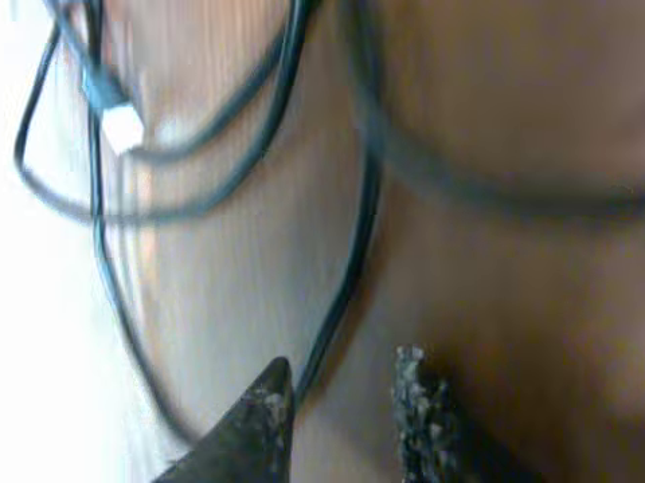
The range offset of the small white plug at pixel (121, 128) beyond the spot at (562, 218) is 12.9 cm.
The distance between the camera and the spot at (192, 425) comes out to 17.4 cm.
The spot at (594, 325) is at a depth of 6.9 cm.
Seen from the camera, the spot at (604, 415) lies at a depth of 6.8 cm.
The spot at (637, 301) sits 6.4 cm from the camera.
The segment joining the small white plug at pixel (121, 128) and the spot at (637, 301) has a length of 20.3 cm.
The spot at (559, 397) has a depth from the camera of 7.3 cm.
